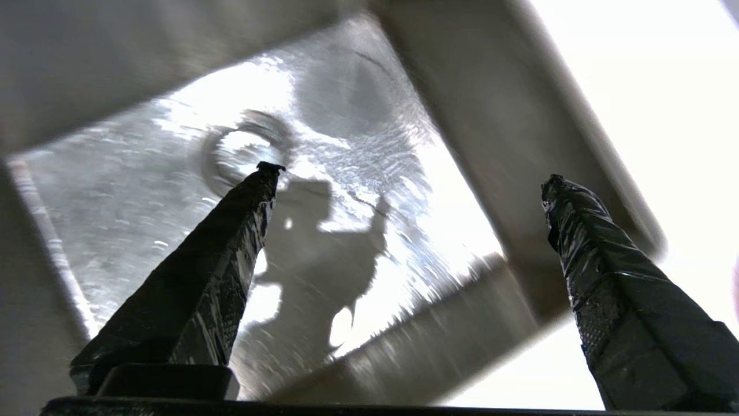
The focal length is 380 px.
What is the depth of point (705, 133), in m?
0.285
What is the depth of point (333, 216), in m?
0.458
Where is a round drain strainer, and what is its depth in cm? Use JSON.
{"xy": [237, 148], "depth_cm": 44.6}
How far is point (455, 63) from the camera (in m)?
0.378
